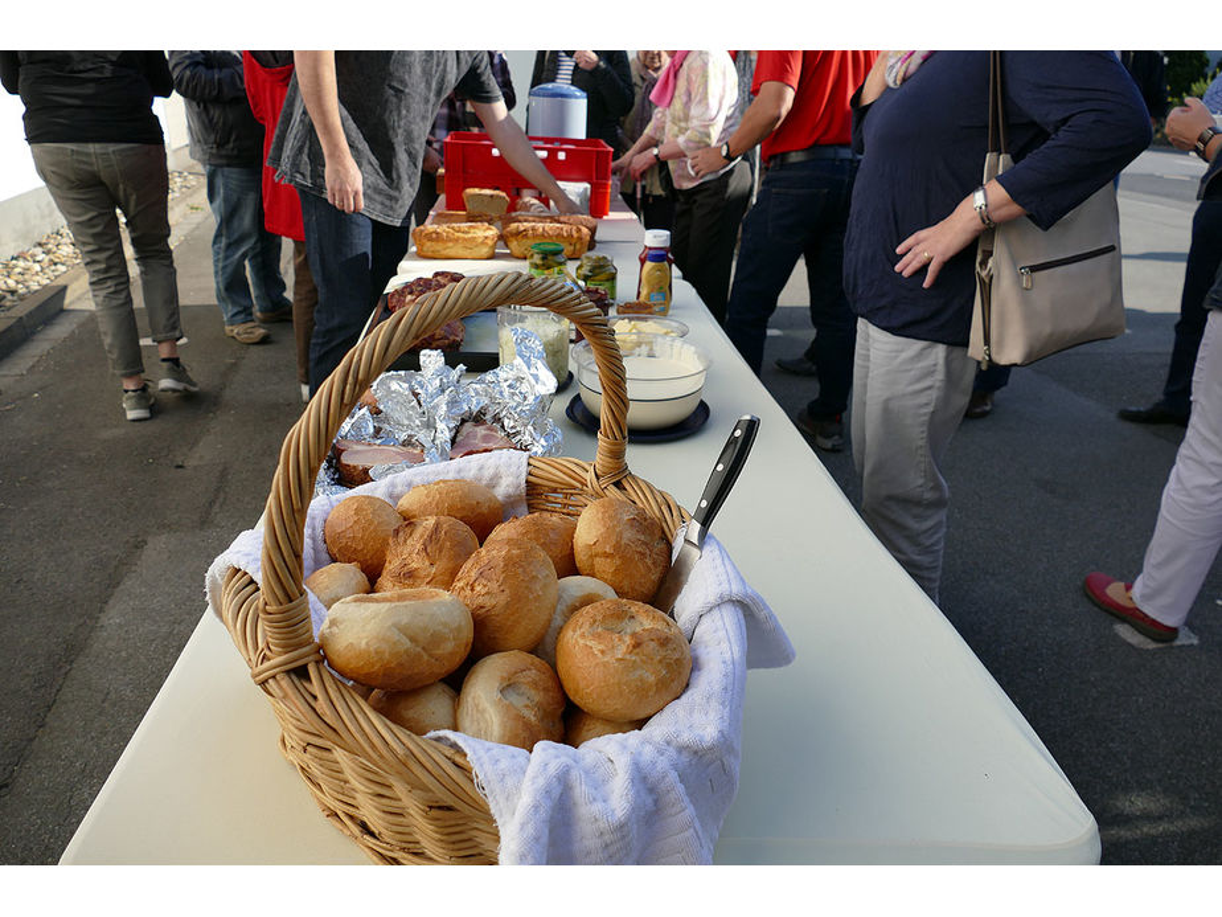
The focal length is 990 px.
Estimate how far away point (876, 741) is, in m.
1.03
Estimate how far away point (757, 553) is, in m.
1.32
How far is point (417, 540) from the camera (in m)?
1.05
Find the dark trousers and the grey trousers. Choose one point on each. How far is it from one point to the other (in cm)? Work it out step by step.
Dark trousers: at (774, 257), depth: about 294.0 cm
Grey trousers: at (907, 441), depth: about 191.6 cm
Difference across the image: about 57.3 cm
Depth difference = 294.0 - 191.6 = 102.4 cm
Straight-line distance = sqrt(difference across the image^2 + depth difference^2) = sqrt(57.3^2 + 102.4^2) = 117.3 cm
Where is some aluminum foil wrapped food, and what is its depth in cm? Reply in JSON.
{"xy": [445, 416], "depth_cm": 149.6}
